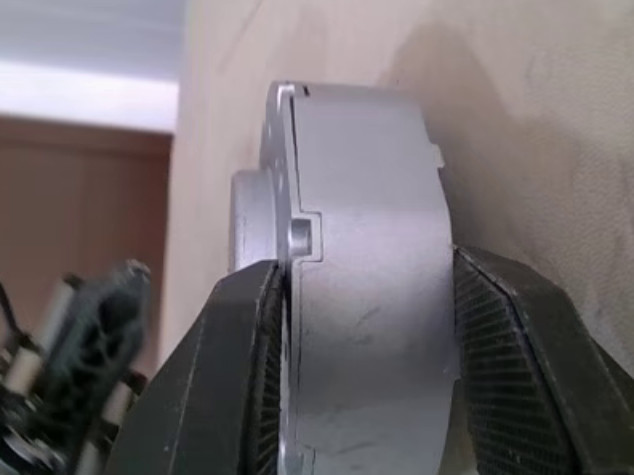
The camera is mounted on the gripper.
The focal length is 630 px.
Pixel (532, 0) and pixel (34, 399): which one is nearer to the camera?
pixel (532, 0)
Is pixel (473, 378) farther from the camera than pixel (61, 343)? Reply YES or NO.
NO.
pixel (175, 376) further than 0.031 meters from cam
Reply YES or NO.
YES.
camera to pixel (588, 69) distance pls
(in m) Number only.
0.094
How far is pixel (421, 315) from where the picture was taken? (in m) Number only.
0.095
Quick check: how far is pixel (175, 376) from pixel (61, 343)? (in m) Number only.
0.170
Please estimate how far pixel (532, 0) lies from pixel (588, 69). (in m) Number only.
0.021
